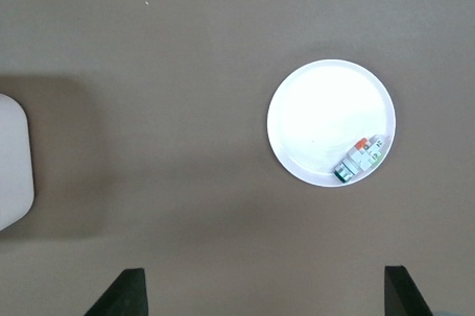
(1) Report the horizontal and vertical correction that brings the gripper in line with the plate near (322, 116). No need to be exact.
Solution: 6 cm right, then 3 cm up.
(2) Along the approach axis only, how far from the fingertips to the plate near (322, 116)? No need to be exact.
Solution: 44 cm.
